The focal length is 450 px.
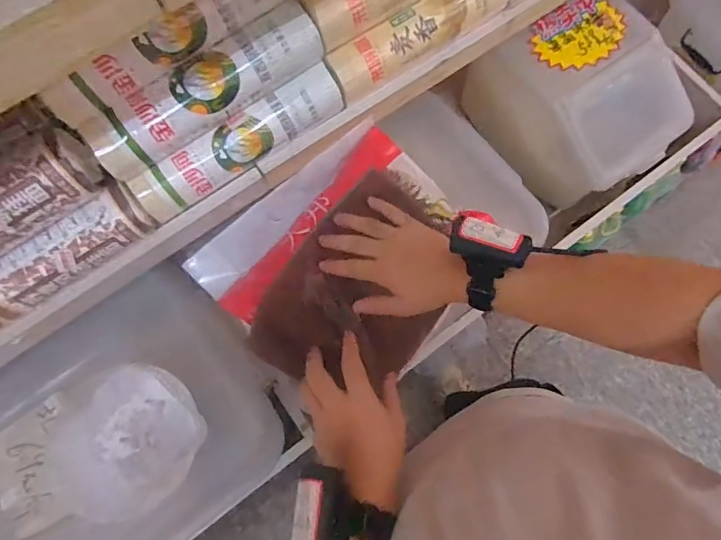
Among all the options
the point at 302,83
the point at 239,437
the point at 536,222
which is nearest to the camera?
the point at 302,83

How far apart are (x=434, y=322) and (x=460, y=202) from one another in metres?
0.21

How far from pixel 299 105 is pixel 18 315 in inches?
13.85

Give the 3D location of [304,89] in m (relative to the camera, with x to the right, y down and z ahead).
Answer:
(-0.058, -0.191, 0.479)

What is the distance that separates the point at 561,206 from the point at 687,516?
2.327ft

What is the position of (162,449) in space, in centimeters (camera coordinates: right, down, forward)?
(-22.8, 20.8, 54.5)

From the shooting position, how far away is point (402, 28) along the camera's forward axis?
19.53 inches

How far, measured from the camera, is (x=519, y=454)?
35.7cm

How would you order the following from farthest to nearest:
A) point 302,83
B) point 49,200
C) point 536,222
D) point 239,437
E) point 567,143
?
point 567,143
point 536,222
point 239,437
point 302,83
point 49,200

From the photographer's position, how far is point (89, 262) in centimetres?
47.0

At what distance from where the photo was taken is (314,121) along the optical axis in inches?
19.74

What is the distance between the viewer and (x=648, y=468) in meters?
0.27

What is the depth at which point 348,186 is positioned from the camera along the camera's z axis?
1.810ft

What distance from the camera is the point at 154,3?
277 millimetres

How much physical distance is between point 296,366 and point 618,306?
33.1 centimetres

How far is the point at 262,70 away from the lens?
44.5 cm

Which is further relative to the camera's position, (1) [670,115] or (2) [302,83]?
(1) [670,115]

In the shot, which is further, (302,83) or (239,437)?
(239,437)

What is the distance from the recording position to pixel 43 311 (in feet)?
1.59

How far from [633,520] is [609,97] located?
63.7cm

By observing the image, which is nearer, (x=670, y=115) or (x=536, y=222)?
(x=536, y=222)

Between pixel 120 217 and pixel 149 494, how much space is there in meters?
0.29

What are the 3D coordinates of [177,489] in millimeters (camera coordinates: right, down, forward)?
(-200, 242, 517)
